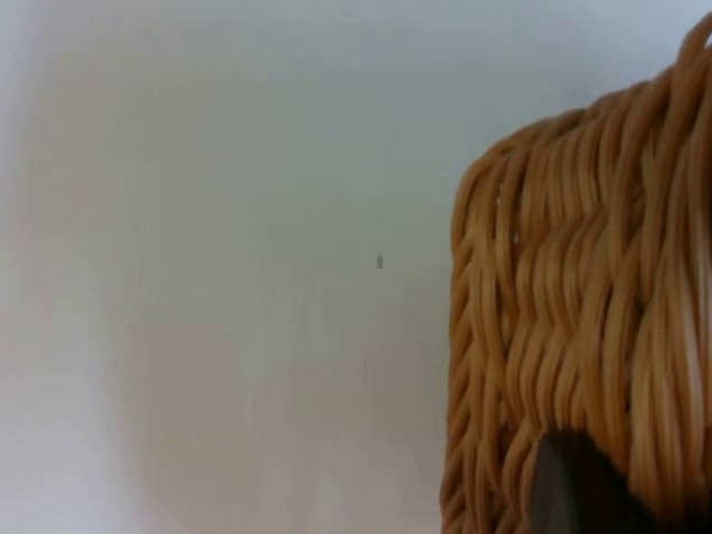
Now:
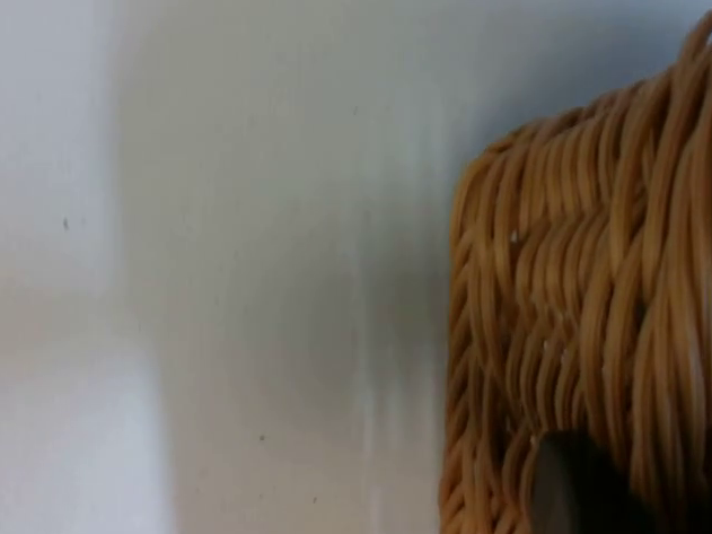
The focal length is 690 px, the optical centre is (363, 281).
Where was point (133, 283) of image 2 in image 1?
[288, 451]
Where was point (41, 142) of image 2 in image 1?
[251, 362]
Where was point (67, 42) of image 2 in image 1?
[273, 307]
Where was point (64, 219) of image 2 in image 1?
[256, 407]
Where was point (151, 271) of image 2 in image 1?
[299, 444]
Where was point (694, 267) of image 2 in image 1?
moved
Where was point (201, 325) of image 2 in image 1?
[324, 484]
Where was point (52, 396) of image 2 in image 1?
[232, 518]
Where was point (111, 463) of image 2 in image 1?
out of view
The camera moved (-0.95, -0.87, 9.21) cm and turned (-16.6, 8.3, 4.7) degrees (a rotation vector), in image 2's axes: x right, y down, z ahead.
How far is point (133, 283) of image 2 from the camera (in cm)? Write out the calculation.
Same point in image 1: (288, 451)
Lens distortion: small
Corrected for the turn = (288, 451) rotated by (16.6, -8.3, -4.7) degrees = (194, 259)
Shift in x = 194 − 133 = 61 px
Pixels from centre = 194 − 363 = -169 px
Depth = (focal length × move right − pixels from centre × move ahead) ÷ shift = (690 × (-0.95) − (-169) × 9.21) ÷ 61 = (-655.5 − (-1556.49)) ÷ 61 = 900.99 ÷ 61 = 14.8 cm
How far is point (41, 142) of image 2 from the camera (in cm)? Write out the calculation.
Same point in image 1: (251, 362)
Lens distortion: small
Corrected for the turn = (251, 362) rotated by (16.6, -8.3, -4.7) degrees = (143, 173)
Shift in x = 143 − 41 = 102 px
Pixels from centre = 143 − 363 = -220 px
Depth = (focal length × move right − pixels from centre × move ahead) ÷ shift = (690 × (-0.95) − (-220) × 9.21) ÷ 102 = (-655.5 − (-2026.2)) ÷ 102 = 1370.7 ÷ 102 = 13.4 cm
